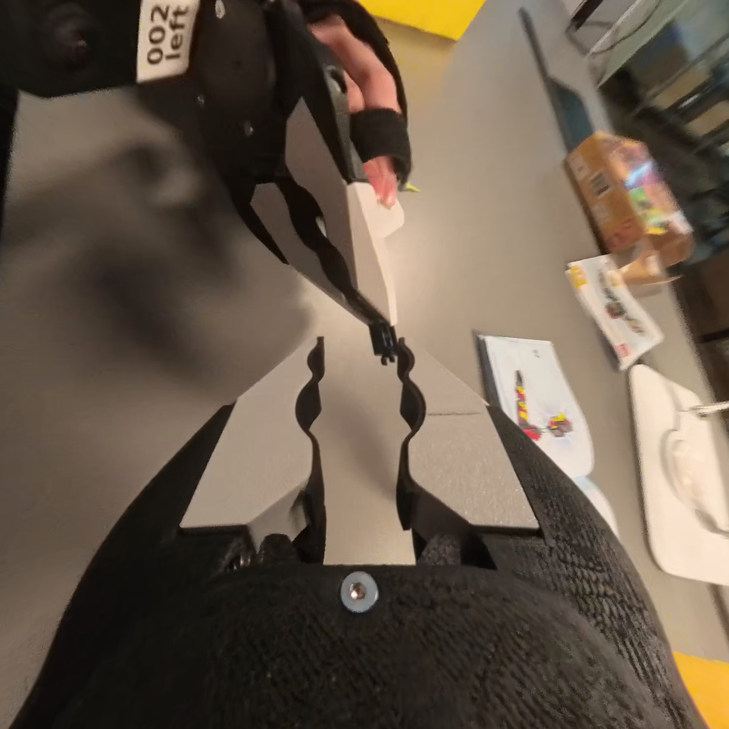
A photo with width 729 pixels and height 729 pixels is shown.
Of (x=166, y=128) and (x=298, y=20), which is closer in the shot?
(x=298, y=20)

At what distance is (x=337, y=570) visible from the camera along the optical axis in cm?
5.2

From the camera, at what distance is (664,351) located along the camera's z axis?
1.455 feet

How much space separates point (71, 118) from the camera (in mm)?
197

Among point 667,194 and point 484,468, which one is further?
point 667,194

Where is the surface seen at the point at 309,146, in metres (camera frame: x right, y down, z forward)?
(-0.024, -0.094, 0.140)

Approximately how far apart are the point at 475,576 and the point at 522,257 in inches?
14.93

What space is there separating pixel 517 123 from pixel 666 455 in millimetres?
455

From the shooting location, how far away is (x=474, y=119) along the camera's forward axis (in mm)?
397

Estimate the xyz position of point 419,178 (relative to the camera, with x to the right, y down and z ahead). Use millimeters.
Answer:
(54, -184, 322)

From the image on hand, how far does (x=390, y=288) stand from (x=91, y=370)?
160 millimetres

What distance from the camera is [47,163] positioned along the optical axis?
0.606 feet

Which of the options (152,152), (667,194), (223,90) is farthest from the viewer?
(667,194)

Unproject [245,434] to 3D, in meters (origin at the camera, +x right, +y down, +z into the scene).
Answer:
(-0.031, 0.019, 0.084)

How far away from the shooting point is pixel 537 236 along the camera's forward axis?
15.21 inches

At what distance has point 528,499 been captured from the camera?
0.068 m

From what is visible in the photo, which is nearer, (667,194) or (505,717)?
(505,717)

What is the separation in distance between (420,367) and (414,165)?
0.293 meters

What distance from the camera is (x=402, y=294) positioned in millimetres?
271

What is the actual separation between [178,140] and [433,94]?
0.979 ft

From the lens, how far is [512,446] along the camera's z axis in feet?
0.265

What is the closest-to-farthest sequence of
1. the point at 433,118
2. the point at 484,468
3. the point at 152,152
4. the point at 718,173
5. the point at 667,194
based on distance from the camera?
the point at 484,468
the point at 152,152
the point at 433,118
the point at 667,194
the point at 718,173

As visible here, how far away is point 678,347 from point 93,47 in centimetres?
65.9
